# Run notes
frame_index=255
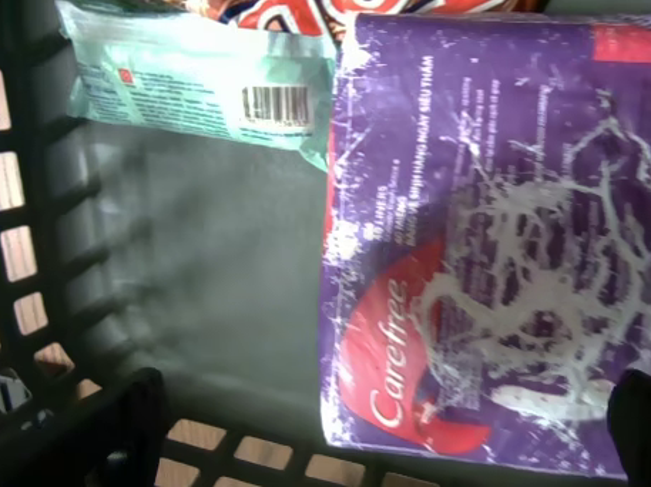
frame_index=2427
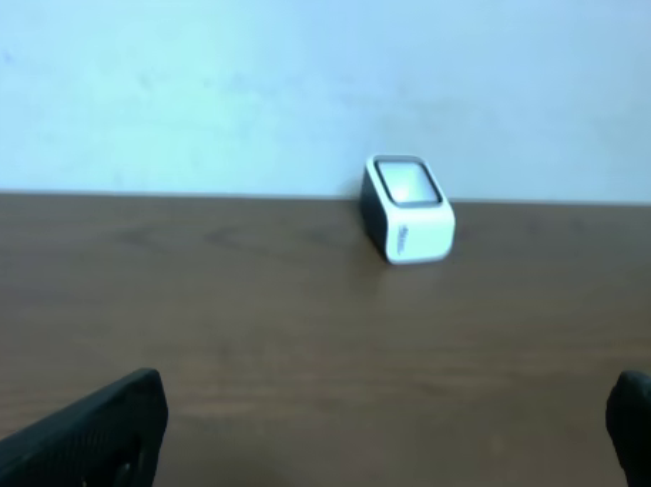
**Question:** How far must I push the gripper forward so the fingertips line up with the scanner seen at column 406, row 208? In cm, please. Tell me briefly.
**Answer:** About 40 cm.

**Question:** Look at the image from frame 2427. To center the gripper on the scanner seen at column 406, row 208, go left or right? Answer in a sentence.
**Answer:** Pretty sure it's right.

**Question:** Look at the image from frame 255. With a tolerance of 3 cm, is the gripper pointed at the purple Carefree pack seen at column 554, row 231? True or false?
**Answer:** False.

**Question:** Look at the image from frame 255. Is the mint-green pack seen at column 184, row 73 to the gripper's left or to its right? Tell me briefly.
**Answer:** Hmm, left.

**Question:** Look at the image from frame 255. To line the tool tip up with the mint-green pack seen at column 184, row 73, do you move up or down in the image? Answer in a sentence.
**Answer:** Shift up, then it points at the mint-green pack seen at column 184, row 73.

